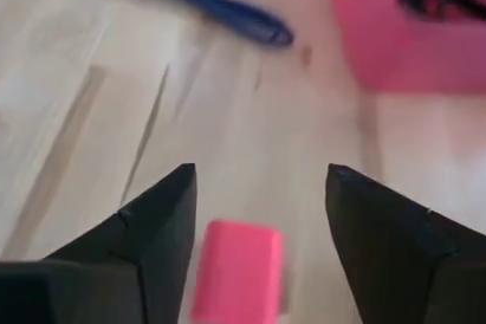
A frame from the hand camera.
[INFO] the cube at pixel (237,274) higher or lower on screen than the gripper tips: Lower.
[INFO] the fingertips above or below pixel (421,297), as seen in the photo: Above.
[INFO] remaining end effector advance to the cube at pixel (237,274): 0.8 in.
